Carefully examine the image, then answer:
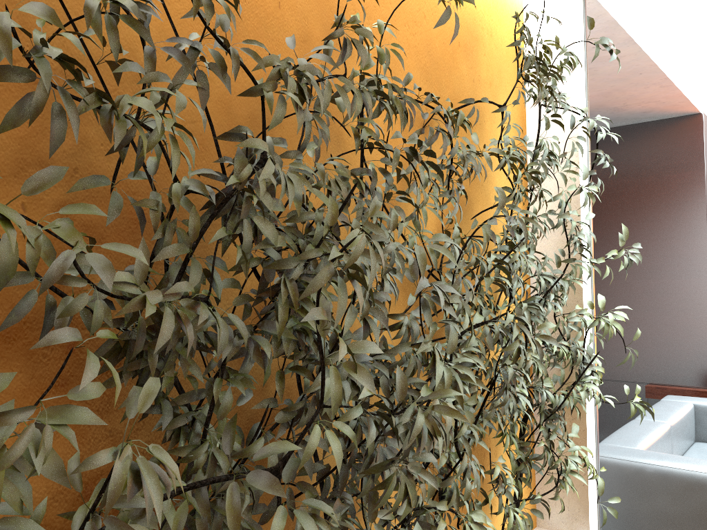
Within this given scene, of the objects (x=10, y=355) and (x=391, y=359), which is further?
(x=391, y=359)

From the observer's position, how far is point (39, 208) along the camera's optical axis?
3.83ft

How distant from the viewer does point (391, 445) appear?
1.44m

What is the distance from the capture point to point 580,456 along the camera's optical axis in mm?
2553

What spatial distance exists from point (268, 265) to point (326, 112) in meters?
0.42

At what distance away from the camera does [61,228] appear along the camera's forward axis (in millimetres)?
934

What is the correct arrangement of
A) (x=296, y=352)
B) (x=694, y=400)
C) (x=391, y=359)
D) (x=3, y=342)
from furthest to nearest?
(x=694, y=400)
(x=391, y=359)
(x=296, y=352)
(x=3, y=342)

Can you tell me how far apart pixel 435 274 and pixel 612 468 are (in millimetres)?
1687

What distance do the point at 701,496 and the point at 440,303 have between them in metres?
2.33

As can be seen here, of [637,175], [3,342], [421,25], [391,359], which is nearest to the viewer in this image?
[3,342]

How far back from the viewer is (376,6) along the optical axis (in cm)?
204

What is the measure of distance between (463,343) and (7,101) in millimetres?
1144

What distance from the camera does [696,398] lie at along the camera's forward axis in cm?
456

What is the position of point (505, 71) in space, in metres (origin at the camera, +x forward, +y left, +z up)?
(2.81, -0.70, 0.89)

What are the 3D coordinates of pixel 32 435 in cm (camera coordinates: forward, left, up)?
(72, 38, -20)

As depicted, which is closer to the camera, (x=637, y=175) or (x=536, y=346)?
(x=536, y=346)

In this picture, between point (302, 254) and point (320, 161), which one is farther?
point (320, 161)

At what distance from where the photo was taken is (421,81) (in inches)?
88.5

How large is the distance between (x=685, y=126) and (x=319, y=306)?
5425 millimetres

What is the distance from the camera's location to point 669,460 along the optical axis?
306 cm

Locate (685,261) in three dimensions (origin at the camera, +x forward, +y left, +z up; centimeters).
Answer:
(539, -293, 3)

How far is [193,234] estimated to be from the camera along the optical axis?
1126 millimetres

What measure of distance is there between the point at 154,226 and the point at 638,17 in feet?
12.0
